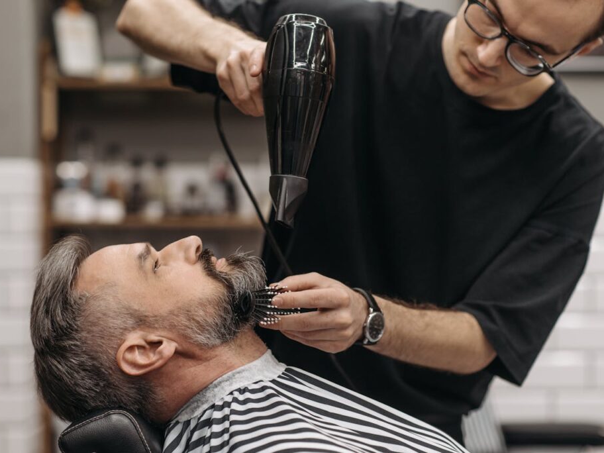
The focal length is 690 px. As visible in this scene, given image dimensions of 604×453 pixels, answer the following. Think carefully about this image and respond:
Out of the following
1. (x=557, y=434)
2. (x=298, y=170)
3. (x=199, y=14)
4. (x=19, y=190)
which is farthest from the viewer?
(x=19, y=190)

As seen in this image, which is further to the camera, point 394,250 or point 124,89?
point 124,89

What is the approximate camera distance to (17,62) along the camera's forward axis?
115 inches

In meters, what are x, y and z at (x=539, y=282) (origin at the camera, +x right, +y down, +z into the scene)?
(0.53, 0.12, 1.54)

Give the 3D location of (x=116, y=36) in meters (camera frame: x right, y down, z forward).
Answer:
(-0.88, -0.90, 3.30)

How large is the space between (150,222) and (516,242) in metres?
1.92

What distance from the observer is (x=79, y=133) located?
3272mm

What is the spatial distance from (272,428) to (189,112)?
2.42 metres

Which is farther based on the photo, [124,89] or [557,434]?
[124,89]

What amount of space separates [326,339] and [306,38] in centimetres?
46

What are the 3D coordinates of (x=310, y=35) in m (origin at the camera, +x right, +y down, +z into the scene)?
(0.01, -0.28, 1.01)

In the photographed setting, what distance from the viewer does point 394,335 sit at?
1287 mm

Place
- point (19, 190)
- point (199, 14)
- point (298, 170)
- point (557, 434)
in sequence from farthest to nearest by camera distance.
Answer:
1. point (19, 190)
2. point (557, 434)
3. point (199, 14)
4. point (298, 170)

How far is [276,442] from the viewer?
1106 millimetres

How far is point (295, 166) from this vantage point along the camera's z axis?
102 cm

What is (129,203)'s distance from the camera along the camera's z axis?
316 centimetres

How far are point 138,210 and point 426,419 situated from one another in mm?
1975

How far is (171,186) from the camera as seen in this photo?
331 cm

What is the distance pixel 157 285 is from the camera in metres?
1.25

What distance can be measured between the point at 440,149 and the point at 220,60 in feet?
1.78

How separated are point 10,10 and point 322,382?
7.77 ft

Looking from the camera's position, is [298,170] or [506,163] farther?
[506,163]

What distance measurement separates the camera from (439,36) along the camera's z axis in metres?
1.50
